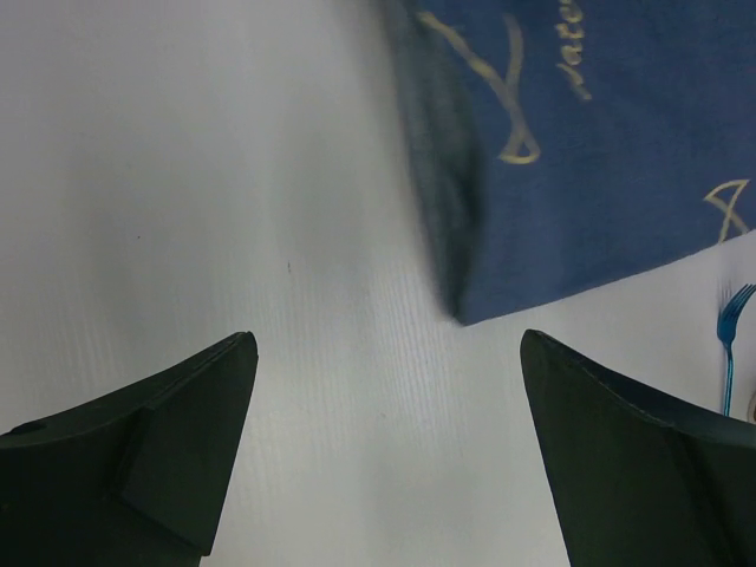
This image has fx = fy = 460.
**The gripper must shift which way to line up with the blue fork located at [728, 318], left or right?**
right

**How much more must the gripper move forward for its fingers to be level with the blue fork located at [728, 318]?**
0.169m

